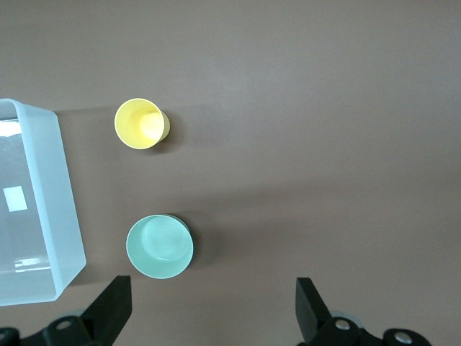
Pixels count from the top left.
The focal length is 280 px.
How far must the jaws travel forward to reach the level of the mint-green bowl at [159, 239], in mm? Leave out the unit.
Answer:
365
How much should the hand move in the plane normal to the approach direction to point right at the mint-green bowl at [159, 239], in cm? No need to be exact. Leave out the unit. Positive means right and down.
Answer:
(-13, 9)
